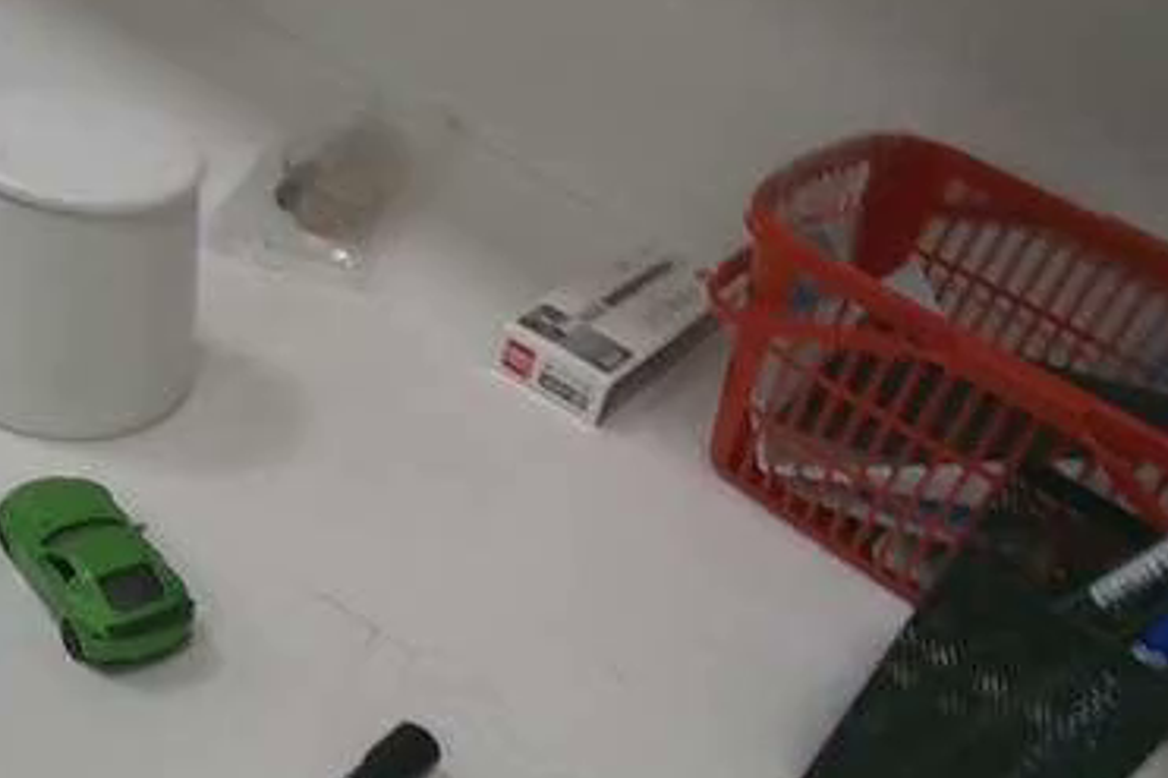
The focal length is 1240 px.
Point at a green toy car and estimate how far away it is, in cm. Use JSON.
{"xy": [121, 603], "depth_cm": 36.9}
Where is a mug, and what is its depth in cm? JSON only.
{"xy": [70, 215], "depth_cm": 39.4}
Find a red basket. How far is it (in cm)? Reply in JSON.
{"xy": [1078, 344], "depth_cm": 55.5}
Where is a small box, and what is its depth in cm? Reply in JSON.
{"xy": [602, 335], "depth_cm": 55.0}
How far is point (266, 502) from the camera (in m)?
0.452
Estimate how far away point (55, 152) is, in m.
0.407
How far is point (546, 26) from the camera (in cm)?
67.0
